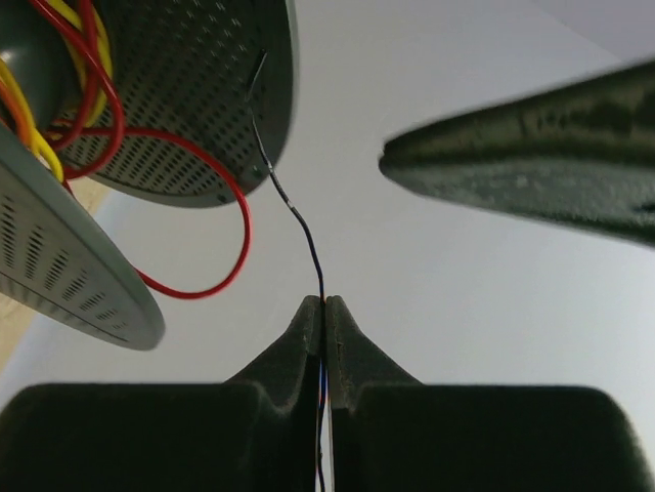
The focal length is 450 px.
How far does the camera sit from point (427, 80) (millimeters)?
587 millimeters or so.
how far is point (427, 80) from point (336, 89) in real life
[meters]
Close to 0.122 meters.
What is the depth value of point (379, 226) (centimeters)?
Its depth is about 57.2 centimeters.
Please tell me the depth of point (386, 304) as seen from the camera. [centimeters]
56.8 centimeters.
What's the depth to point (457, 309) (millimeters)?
Close to 573 millimeters.
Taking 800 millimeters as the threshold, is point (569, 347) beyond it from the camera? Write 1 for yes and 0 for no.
0
